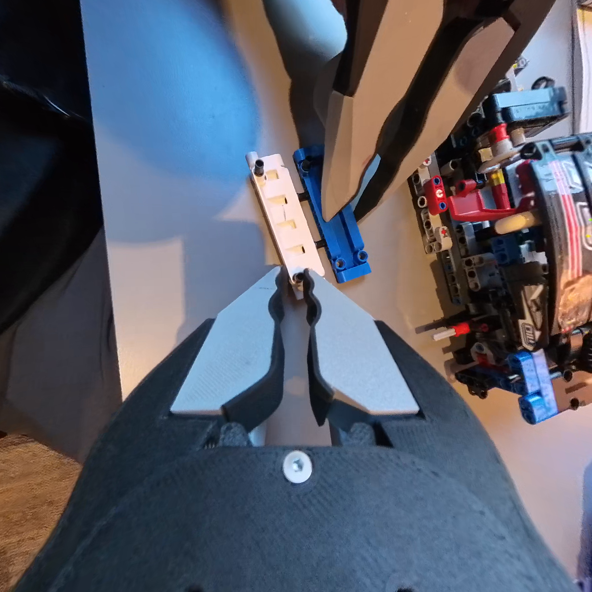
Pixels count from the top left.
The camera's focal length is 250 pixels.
Find the distance between the point at (265, 11) and the camera.
[a] 99.2 cm
[b] 54.4 cm
[c] 16.3 cm
[d] 29.8 cm
=> c
Given the point at (474, 88) and the point at (148, 52), return the one farther from the camera.
[a] the point at (474, 88)
[b] the point at (148, 52)
=> b
What's the spatial distance between the point at (399, 201) and the point at (174, 418)?
[a] 27.9 cm
[b] 18.4 cm
[c] 12.1 cm
[d] 8.0 cm
=> b
